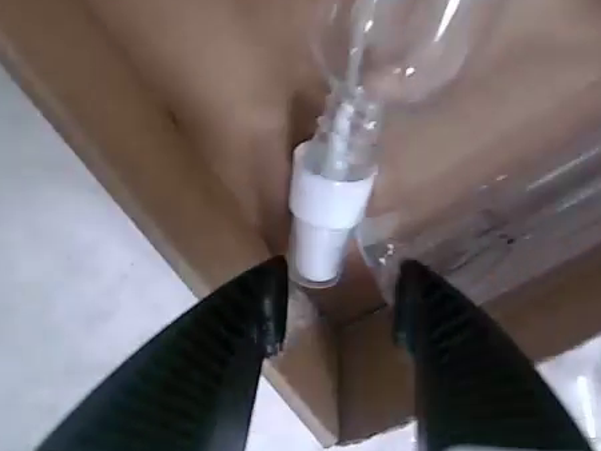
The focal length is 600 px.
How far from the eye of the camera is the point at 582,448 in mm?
82

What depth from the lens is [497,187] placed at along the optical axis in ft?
0.629

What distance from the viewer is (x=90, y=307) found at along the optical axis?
0.213 meters

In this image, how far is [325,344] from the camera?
0.684 ft

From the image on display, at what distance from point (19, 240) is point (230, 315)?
0.387 feet

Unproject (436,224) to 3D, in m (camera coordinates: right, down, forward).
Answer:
(0.045, 0.000, 0.198)

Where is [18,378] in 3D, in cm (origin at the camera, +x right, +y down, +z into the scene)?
(-10.2, 5.5, 22.5)

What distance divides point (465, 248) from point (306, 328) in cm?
6.0

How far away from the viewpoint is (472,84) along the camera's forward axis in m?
0.180

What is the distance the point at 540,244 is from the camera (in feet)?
0.639

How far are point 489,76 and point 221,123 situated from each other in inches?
3.29

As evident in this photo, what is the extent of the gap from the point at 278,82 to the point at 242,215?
0.046 metres

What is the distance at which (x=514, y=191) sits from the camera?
192 millimetres

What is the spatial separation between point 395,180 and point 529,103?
4.7 centimetres

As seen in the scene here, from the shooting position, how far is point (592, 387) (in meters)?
0.217

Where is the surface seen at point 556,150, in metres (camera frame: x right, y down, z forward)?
(0.081, -0.024, 0.187)

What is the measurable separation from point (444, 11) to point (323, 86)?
4.1 cm

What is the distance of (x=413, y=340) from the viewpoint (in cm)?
11.5
